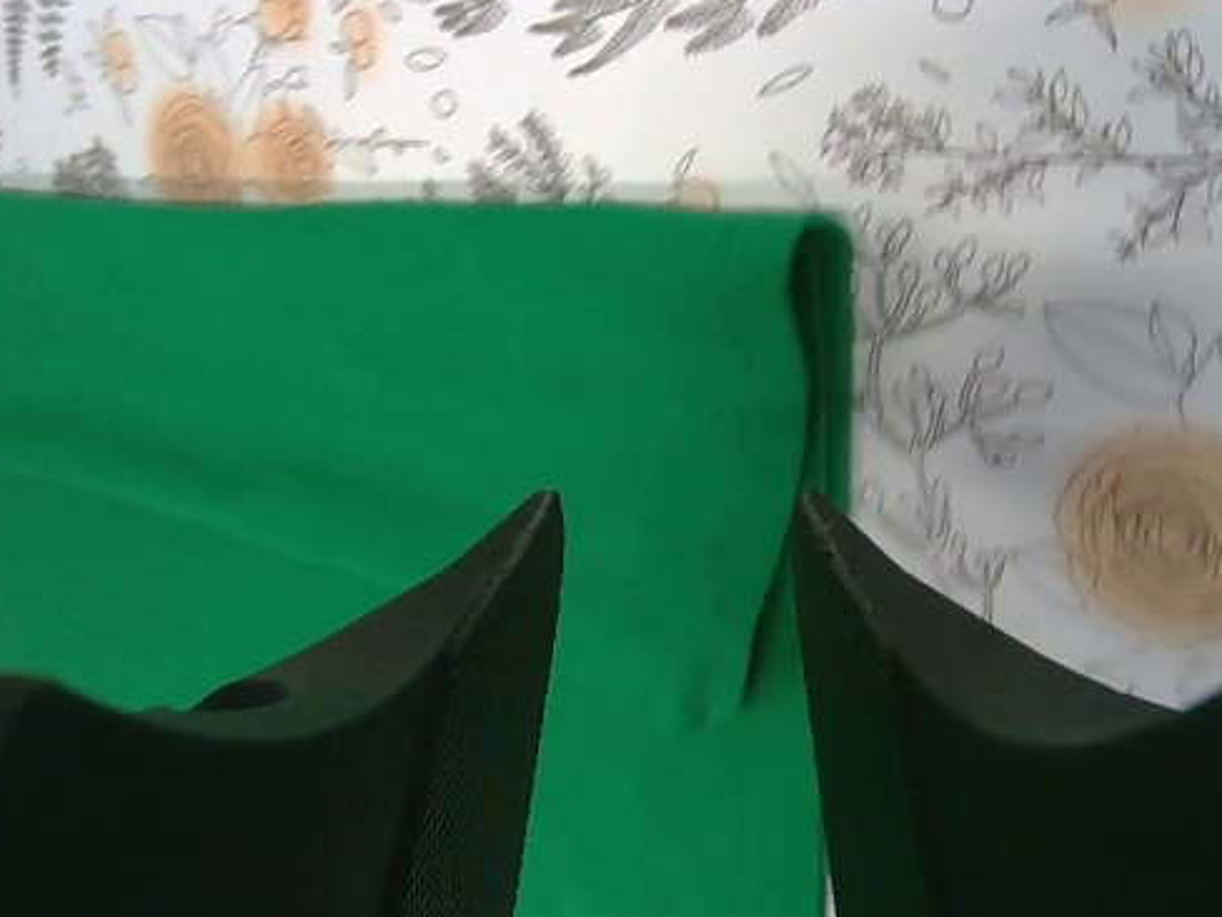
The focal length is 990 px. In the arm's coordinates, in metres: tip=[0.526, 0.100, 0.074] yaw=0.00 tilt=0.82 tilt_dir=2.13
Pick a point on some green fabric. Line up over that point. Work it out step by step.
Green fabric: at (191, 434)
Where the gripper would land: (805, 438)
Offset right in the picture ≈ -0.201 m
Offset up in the picture ≈ -0.026 m
Picture right, in the arm's axes = (cos(yaw), sin(yaw)) = (cos(0.00), sin(0.00)) = (1.000, 0.000)
Picture up, in the arm's axes = (-sin(yaw), cos(yaw)) = (0.000, 1.000)
Move = offset right × picture right + offset up × picture up = -0.201 × (1.000, 0.000) + (-0.026) × (0.000, 1.000) = (-0.201, -0.026) m
Target = tip + move = (0.526, 0.100) + (-0.201, -0.026) = (0.325, 0.074) m
Distance to move = √((-0.201)² + (-0.026)²) = 0.203 m
Lined up before the move (within 0.02 m)? 0.203 ≥ 0.02, so no
